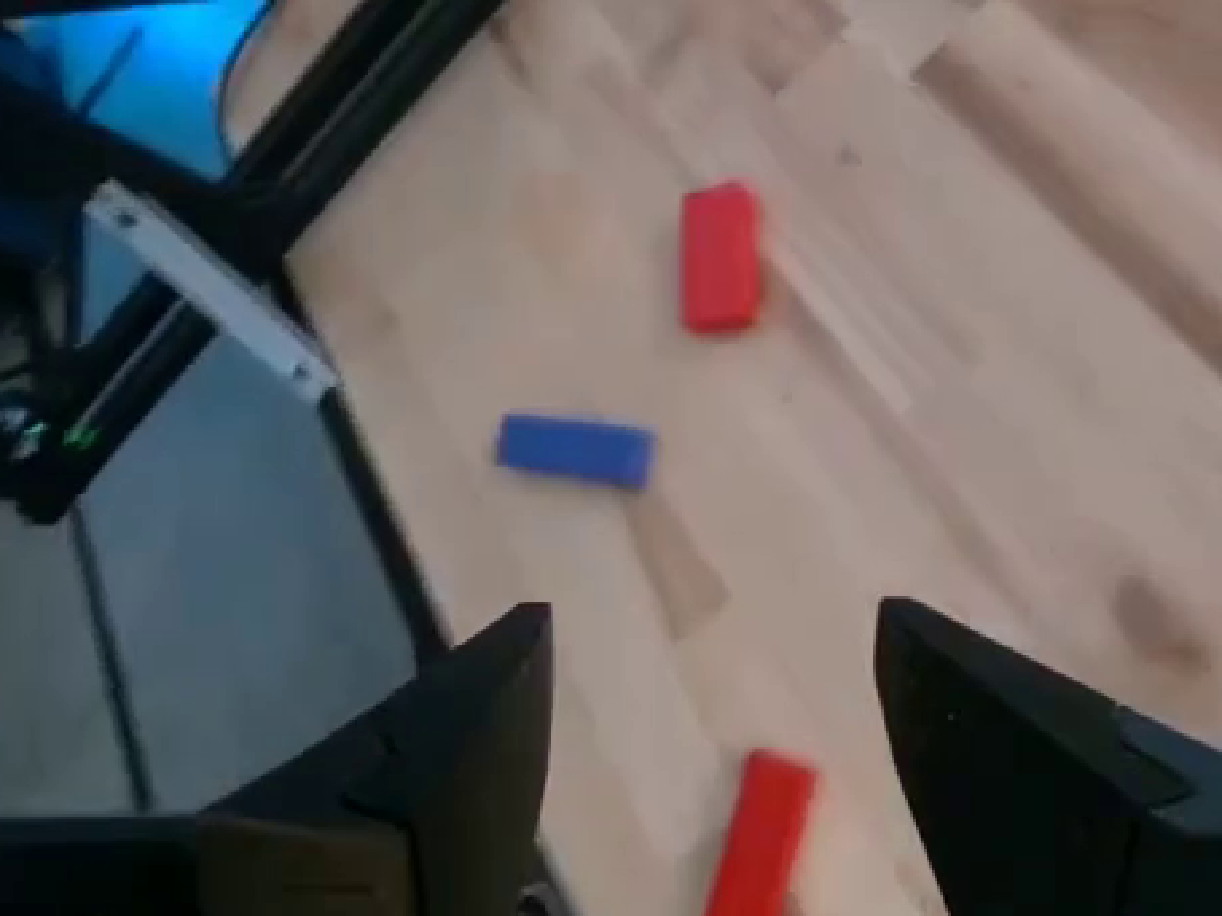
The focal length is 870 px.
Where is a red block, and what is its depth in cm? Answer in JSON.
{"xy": [777, 788], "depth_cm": 31.7}
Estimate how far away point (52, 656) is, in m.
2.018
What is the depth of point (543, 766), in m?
0.098
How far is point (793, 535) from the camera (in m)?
0.343
